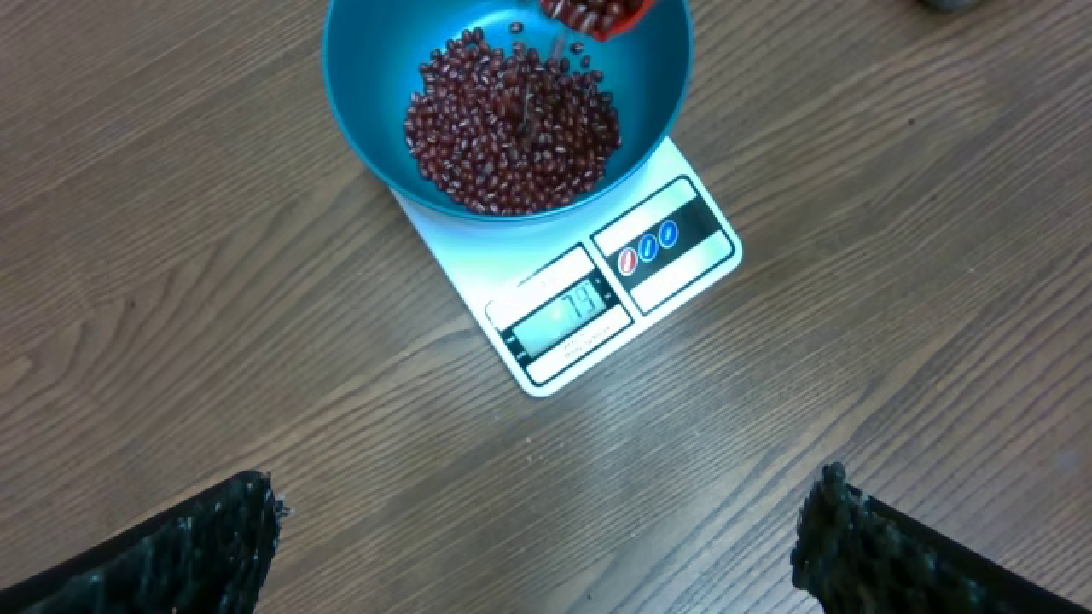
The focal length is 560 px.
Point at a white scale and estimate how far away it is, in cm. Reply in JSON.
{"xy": [570, 280], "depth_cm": 31.5}
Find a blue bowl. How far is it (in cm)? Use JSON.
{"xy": [381, 40], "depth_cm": 28.4}
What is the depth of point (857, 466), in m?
0.319
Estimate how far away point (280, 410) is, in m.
0.327
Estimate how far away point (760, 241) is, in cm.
33.7
